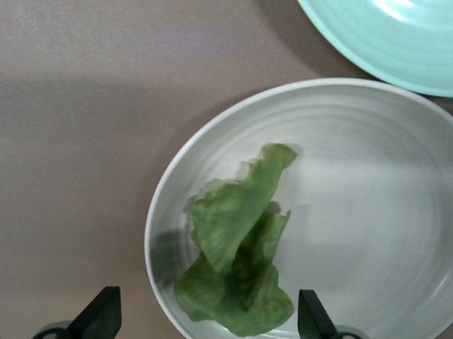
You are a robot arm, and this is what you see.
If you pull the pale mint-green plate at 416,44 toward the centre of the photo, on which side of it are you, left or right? left
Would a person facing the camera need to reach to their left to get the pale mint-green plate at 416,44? yes
